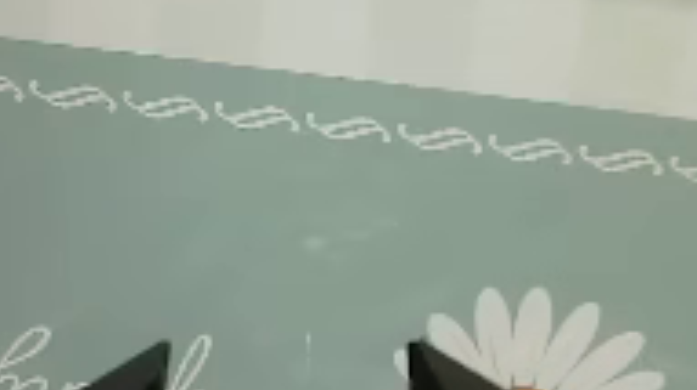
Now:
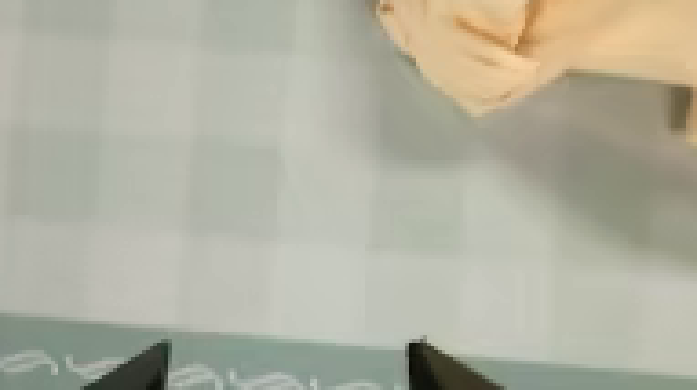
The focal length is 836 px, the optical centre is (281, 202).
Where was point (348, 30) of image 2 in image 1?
out of view
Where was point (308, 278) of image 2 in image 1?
[306, 0]
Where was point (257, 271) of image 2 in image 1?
out of view
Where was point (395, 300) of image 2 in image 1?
[405, 28]
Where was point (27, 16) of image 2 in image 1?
out of view
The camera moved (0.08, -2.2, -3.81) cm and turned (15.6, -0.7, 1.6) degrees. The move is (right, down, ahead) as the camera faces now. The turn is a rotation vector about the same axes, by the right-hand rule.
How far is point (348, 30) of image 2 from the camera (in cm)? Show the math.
In image 1: out of view, so can't triangulate
Estimated depth: about 36.1 cm
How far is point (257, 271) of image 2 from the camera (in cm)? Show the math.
In image 1: out of view, so can't triangulate
Estimated depth: about 35.8 cm
